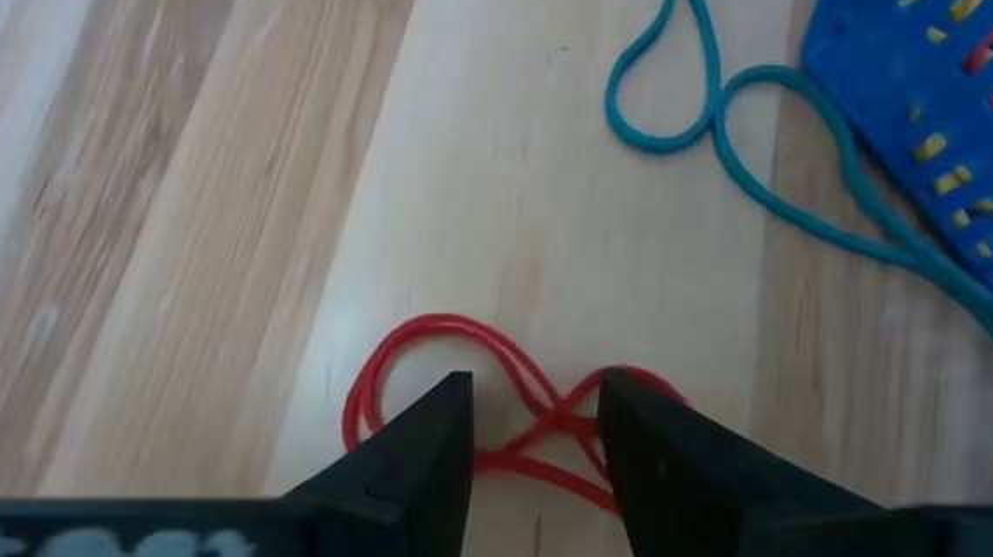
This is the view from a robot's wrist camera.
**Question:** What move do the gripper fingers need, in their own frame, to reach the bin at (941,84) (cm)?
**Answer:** Right: 6.4 centimetres / up: 5.7 centimetres / forward: 0.2 centimetres

